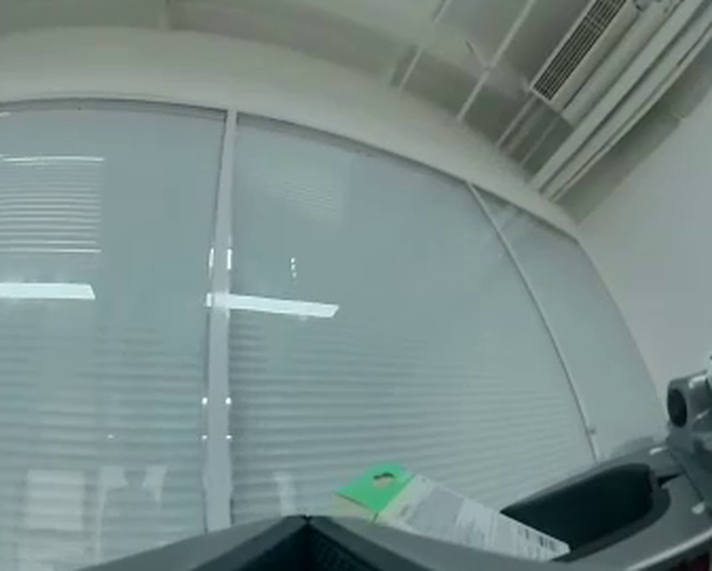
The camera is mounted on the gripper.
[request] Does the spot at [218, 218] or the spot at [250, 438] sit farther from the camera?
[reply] Probably the spot at [218, 218].
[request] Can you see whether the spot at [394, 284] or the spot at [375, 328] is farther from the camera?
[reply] The more distant is the spot at [394, 284].
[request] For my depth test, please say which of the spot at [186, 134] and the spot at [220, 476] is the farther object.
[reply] My answer is the spot at [186, 134].
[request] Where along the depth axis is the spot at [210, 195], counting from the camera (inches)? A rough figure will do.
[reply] The depth is 28 in.
